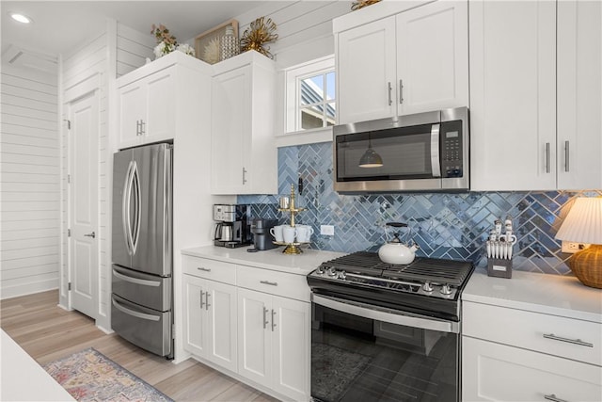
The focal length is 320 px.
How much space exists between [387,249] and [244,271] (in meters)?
0.97

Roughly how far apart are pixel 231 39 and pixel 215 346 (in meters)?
2.65

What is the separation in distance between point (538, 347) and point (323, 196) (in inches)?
64.7

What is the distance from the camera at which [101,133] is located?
3338 mm

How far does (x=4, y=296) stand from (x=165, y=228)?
3.45m

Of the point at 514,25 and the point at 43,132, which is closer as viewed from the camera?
the point at 514,25

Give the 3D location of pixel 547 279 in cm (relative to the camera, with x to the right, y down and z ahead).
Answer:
(126, 40, 166)

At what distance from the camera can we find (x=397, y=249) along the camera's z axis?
6.05 ft

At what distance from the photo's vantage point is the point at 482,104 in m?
1.68

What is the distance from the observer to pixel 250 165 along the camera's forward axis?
2666 millimetres

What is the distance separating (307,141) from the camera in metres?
2.63

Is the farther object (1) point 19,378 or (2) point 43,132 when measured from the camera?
(2) point 43,132

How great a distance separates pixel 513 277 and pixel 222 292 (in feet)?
5.97

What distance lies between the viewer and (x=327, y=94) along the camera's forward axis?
9.06 ft

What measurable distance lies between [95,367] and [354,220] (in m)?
2.34

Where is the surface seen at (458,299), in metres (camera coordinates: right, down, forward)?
(0.70, 0.44, 1.43)

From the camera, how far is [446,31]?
5.81 feet

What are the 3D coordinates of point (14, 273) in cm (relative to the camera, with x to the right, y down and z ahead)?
(-385, 97, 435)

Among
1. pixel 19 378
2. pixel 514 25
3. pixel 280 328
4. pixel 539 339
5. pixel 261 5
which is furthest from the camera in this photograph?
pixel 261 5

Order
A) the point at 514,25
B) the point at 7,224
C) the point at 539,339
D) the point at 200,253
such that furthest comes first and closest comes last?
the point at 7,224, the point at 200,253, the point at 514,25, the point at 539,339

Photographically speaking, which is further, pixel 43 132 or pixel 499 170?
pixel 43 132

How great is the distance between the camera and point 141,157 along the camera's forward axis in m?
2.77

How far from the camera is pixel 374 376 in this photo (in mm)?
1645
